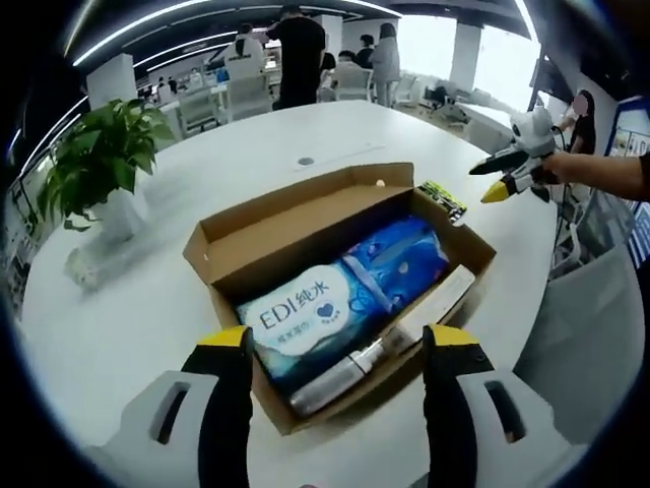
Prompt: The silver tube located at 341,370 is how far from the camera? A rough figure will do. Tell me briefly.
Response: 7in, roughly.

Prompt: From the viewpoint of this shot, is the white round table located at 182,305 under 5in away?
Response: No.

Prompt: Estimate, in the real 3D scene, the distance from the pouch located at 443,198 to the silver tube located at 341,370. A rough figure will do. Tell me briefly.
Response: 16in

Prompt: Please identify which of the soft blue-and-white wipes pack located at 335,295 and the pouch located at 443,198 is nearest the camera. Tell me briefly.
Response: The soft blue-and-white wipes pack is nearer.

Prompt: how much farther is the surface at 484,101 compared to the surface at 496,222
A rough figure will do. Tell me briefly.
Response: Just about 98in.

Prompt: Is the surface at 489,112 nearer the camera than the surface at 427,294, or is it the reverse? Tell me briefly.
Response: the surface at 427,294

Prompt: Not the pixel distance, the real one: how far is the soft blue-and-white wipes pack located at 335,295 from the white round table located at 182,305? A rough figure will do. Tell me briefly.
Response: Around 9in.

